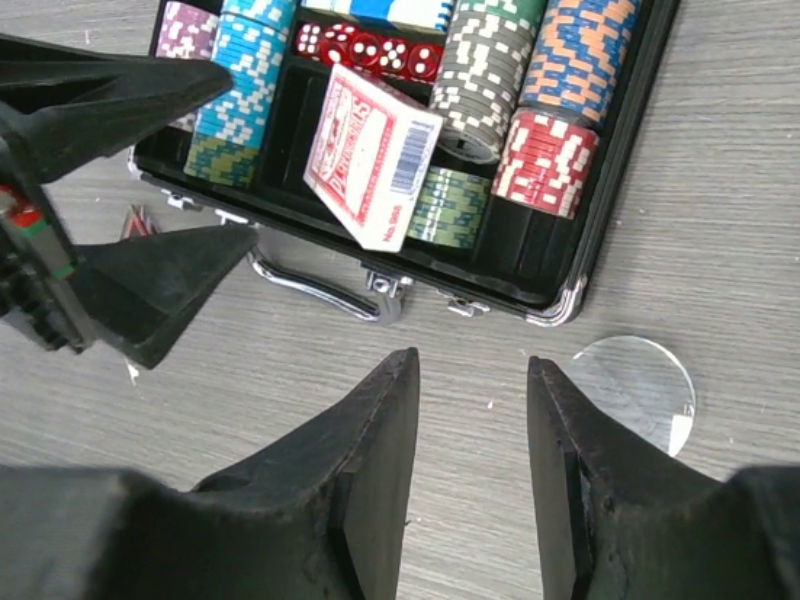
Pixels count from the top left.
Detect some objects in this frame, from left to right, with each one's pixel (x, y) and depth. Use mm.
1. red dice: [308, 44]; 339 mm
2. red dice: [337, 39]; 327 mm
3. red playing card box: [373, 147]; 281 mm
4. red dice: [394, 51]; 318 mm
5. red dice: [423, 64]; 311 mm
6. clear plastic disc: [636, 381]; 293 mm

